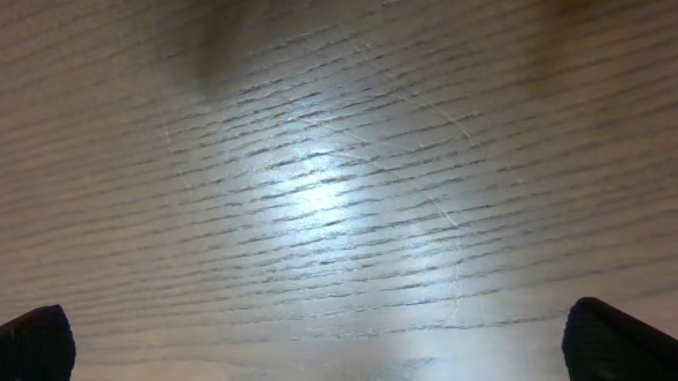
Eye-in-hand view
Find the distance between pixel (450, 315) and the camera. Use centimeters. about 16.9 cm
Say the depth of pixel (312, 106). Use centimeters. about 13.1 cm
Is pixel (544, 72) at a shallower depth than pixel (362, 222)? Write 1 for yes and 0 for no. 1
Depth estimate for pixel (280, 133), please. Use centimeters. about 13.7 cm
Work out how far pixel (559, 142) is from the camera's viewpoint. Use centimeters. about 12.8 cm
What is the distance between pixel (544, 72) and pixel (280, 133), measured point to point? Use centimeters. about 7.8 cm
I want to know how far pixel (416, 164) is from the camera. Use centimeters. about 13.7 cm
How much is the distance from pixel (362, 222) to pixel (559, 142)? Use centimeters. about 6.6 cm
